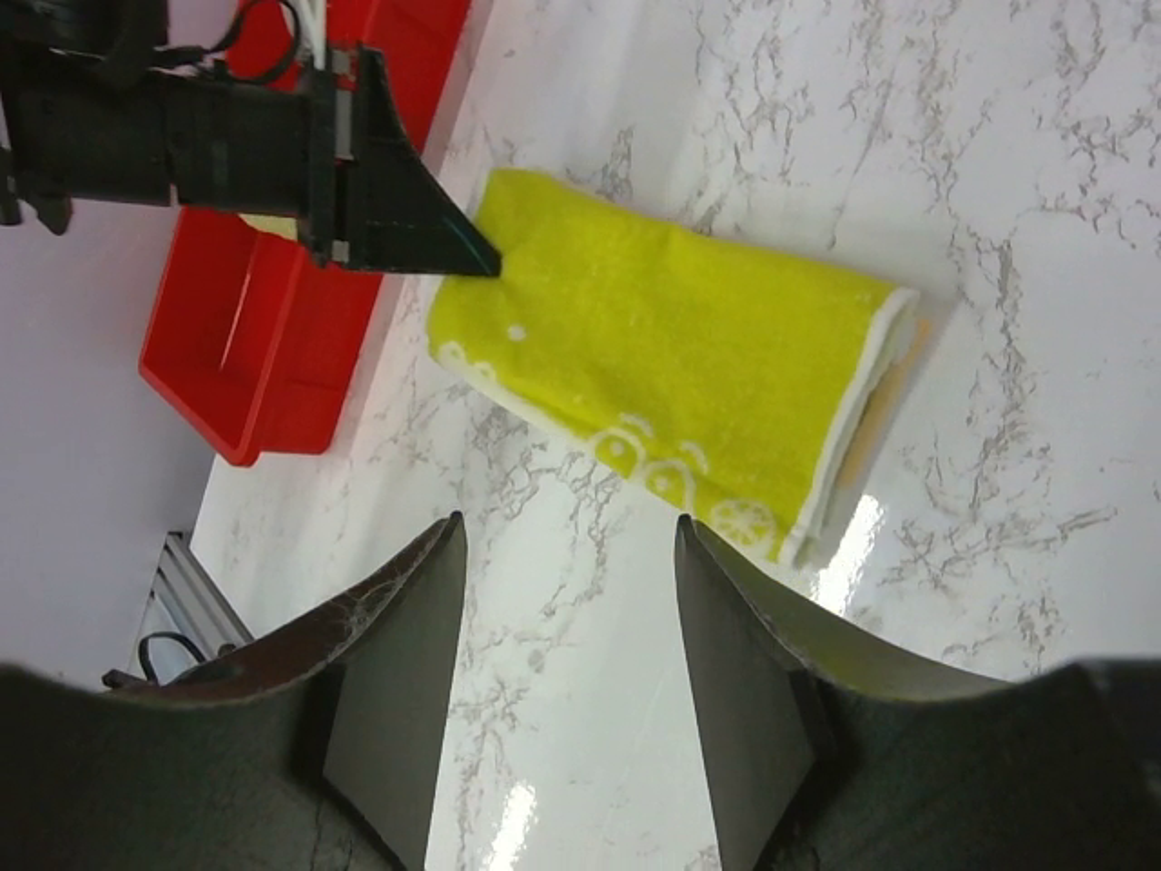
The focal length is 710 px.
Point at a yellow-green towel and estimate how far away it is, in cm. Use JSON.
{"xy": [715, 367], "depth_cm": 34.3}
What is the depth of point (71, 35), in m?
0.260
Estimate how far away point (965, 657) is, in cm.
27.0
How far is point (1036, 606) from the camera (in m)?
0.257
